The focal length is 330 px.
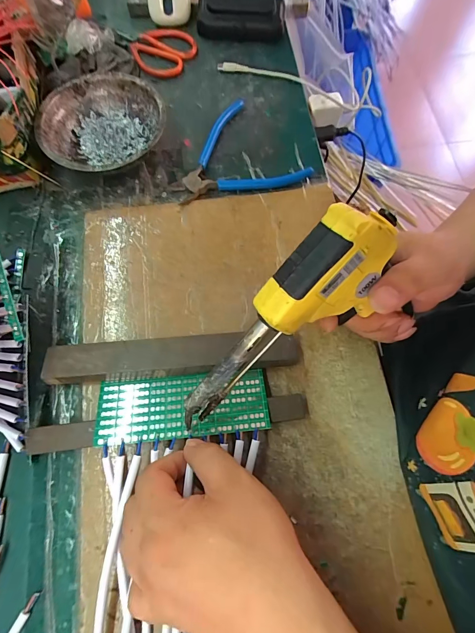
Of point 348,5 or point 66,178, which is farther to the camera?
point 348,5

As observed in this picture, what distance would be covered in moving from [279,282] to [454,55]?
2.54 meters

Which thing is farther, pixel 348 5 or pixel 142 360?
pixel 348 5

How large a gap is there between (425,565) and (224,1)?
1.987 ft

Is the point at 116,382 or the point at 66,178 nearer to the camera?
the point at 116,382

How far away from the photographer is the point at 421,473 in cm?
24.0

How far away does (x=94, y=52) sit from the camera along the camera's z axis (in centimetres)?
40.8

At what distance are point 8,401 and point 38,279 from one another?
118 mm

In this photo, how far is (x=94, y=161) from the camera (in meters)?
0.36

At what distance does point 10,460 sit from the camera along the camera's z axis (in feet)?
0.89

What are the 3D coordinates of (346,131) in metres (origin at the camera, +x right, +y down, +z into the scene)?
(0.156, -0.265, 0.478)

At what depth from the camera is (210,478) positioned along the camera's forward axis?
20.2 cm

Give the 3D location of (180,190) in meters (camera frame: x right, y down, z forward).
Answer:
(-0.060, -0.134, 0.355)

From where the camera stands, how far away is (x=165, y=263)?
327 mm

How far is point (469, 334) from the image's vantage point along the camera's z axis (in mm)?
246

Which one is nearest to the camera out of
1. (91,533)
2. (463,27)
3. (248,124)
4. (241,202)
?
(91,533)

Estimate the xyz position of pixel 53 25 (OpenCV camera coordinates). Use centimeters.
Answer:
(-24.6, -38.8, 44.6)

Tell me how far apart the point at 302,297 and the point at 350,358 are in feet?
0.43

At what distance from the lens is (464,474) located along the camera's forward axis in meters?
0.21

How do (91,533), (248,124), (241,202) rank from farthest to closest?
(248,124), (241,202), (91,533)

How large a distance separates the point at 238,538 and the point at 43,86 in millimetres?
494

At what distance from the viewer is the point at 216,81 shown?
0.41 m

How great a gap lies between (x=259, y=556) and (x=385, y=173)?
1024mm
